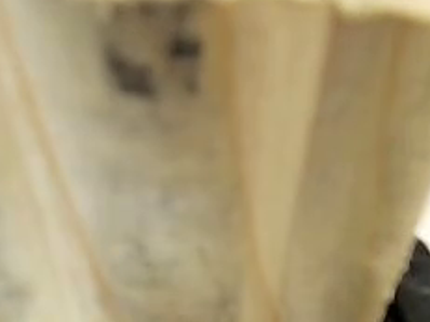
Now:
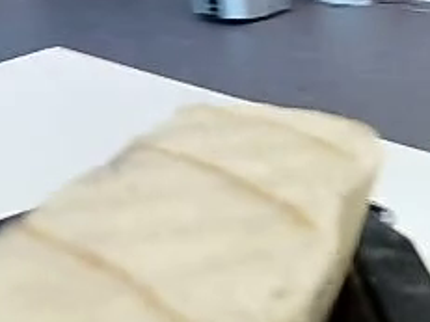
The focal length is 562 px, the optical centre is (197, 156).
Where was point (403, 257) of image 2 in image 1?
on the gripper
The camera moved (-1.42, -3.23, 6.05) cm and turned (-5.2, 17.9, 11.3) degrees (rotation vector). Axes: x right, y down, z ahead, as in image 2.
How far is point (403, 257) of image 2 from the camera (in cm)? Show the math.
Match in image 1: it moves with the camera, so can't triangulate
Depth by eye ≈ 7.0 cm
